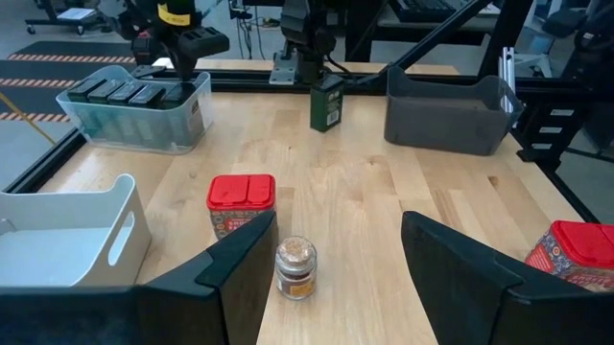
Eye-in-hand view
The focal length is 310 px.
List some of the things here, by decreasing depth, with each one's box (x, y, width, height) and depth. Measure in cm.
1. dark green box: [87, 80, 38, 63]; 45.8 cm
2. dark gray plastic bin: [384, 67, 139, 88]; 45.5 cm
3. dark green box: [161, 82, 41, 65]; 45.4 cm
4. clear plastic bin: [57, 66, 155, 88]; 45.0 cm
5. white plastic bin: [0, 174, 151, 114]; 35.3 cm
6. red lidded spice container: [207, 174, 68, 65]; 29.6 cm
7. small glass spice jar: [275, 237, 42, 63]; 27.4 cm
8. red lidded spice container: [525, 220, 89, 71]; 25.7 cm

